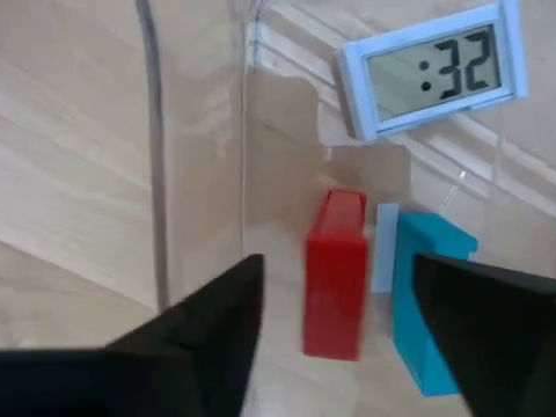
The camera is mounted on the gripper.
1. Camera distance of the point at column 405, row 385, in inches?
7.2 in.
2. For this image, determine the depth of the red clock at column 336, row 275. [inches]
4.0 in.
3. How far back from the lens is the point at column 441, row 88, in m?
0.133 m.
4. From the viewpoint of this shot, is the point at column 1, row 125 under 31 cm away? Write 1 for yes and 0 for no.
1
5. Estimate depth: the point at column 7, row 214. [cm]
16.0 cm.
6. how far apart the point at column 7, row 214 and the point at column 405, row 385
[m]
0.195 m.
